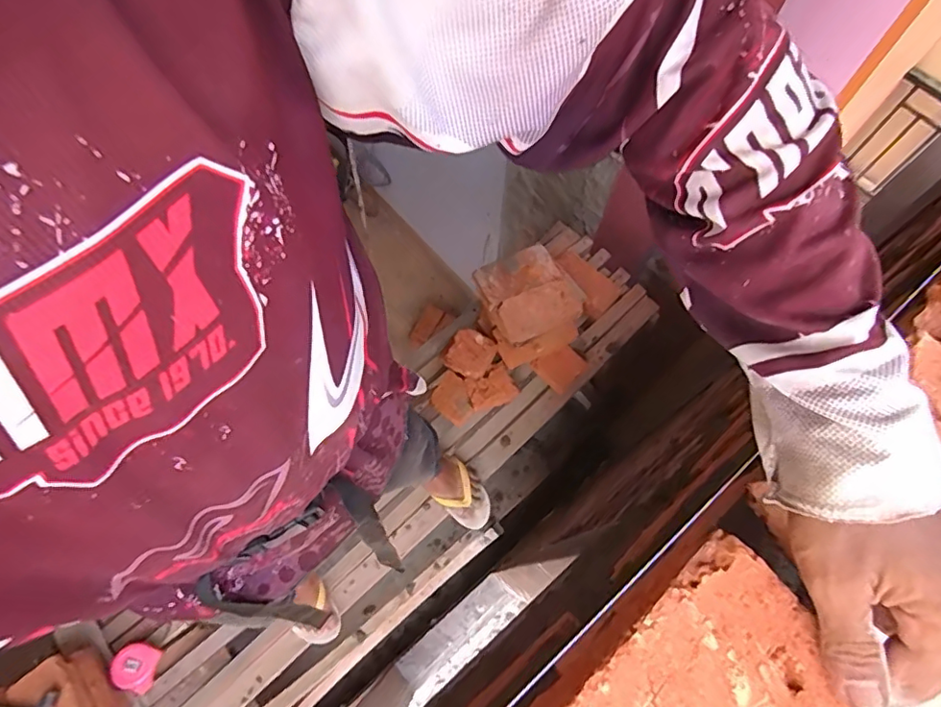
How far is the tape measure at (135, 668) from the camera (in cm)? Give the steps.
Edges: (142, 642), (125, 691)
Physical size ≈ 11.2 cm
Size in the image = √((142 − 125)² + (691 − 642)²) = 52 px
Focal length ≈ 550 px
Depth = focal length × physical size ÷ size in the image = 550 × 11.2 ÷ 52 = 118.5 cm
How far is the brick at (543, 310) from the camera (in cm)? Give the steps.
Edges: (496, 328), (580, 294)
Physical size ≈ 22.1 cm
Size in the image = √((580 − 496)² + (328 − 294)²) = 91 px
Depth = focal length × physical size ÷ size in the image = 550 × 22.1 ÷ 91 = 133.6 cm
